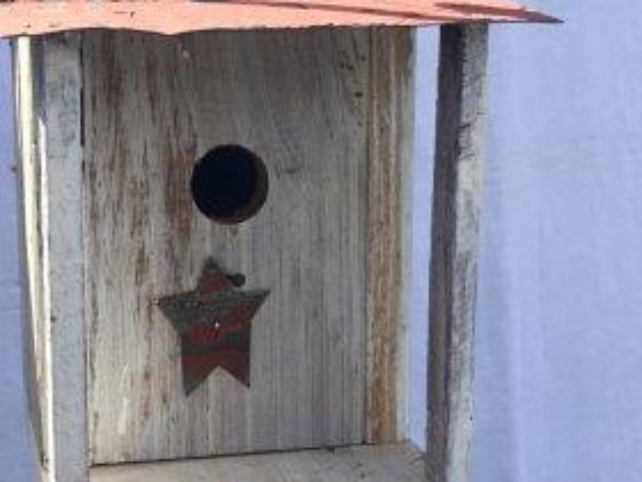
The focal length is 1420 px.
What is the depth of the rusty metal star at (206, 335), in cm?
92.6
